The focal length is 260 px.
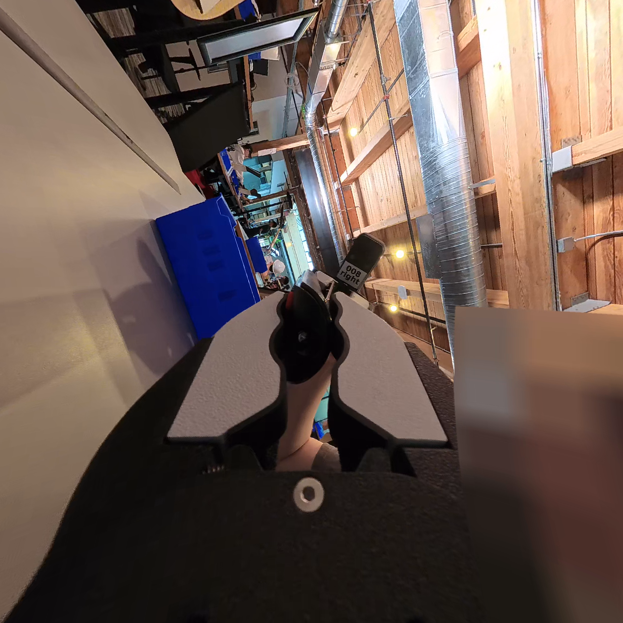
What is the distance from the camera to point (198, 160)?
139.1cm

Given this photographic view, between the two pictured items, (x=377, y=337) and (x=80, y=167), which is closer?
(x=377, y=337)

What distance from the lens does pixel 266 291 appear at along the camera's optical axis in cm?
258.3

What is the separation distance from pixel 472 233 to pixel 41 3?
9.268 feet

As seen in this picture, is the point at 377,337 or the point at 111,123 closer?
the point at 377,337

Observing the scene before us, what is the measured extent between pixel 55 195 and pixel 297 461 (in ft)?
1.543

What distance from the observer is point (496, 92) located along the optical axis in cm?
197.3

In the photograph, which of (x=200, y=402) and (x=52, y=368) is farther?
(x=52, y=368)

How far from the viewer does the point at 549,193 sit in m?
2.023

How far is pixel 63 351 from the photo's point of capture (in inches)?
6.23

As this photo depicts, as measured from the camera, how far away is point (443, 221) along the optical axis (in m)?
2.509

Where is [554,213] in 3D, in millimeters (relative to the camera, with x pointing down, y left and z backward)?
(-794, -1981, -2129)

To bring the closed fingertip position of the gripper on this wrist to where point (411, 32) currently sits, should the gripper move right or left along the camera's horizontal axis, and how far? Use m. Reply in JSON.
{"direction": "right", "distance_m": 0.846}

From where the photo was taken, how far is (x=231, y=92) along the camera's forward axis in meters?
1.070

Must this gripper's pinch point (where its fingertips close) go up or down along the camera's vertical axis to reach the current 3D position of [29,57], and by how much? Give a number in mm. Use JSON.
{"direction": "up", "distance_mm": 195}

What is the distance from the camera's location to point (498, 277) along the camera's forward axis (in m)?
3.149

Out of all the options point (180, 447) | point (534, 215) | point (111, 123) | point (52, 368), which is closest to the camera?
point (180, 447)

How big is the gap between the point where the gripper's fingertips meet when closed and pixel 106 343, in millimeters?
167

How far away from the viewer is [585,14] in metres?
1.799

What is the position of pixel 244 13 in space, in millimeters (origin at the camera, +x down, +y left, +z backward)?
(-1922, 433, -1687)

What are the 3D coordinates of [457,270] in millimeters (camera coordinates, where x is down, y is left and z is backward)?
(-398, -1428, -2554)

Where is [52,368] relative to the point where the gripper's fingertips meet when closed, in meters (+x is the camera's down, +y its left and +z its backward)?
(0.040, 0.145, -0.003)

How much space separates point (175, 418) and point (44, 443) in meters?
0.124

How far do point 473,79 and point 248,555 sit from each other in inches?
156.93

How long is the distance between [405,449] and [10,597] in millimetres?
163

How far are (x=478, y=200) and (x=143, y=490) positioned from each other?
386.4cm

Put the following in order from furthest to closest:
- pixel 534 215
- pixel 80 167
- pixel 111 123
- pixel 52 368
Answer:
pixel 534 215 > pixel 111 123 > pixel 80 167 > pixel 52 368
